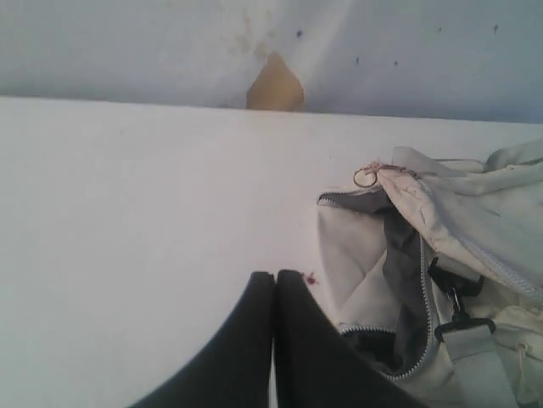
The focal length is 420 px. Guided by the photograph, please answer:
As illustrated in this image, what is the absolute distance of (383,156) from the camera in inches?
29.38

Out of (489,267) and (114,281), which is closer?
(489,267)

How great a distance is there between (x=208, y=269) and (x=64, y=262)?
18.8cm

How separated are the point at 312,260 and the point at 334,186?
162 millimetres

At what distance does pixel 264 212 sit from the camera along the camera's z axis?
62.9 cm

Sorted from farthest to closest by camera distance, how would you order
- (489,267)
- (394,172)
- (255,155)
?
1. (255,155)
2. (394,172)
3. (489,267)

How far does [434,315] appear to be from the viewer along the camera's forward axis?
1.322ft

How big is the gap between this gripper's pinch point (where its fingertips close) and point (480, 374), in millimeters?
330

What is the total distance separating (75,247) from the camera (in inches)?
22.44

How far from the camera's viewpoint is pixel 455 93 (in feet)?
2.840

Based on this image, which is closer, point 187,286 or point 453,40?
point 187,286

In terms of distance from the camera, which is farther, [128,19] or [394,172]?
[128,19]

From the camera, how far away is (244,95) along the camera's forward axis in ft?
2.886

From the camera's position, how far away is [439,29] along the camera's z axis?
2.523ft

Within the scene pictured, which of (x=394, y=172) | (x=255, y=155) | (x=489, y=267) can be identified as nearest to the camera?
(x=489, y=267)

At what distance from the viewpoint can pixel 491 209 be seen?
497 millimetres

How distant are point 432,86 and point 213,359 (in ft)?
2.896

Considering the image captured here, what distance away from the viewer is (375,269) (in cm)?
51.6

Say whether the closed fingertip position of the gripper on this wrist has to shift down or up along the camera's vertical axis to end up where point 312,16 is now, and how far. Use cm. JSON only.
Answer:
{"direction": "up", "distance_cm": 33.4}

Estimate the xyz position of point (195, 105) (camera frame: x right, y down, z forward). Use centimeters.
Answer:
(-16.3, -17.0, 90.5)

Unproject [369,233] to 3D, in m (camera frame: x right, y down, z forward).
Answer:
(0.134, 0.066, 0.568)

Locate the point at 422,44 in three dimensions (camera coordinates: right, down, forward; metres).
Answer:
(0.285, -0.263, 0.792)

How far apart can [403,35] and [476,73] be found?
179mm

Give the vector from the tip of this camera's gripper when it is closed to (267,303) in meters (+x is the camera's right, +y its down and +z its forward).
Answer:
(-0.002, -0.005, -0.024)

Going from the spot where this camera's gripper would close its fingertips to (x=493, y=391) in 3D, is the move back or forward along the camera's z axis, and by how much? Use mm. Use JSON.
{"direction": "forward", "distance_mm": 239}

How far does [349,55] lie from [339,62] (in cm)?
2.3

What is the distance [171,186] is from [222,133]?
0.551ft
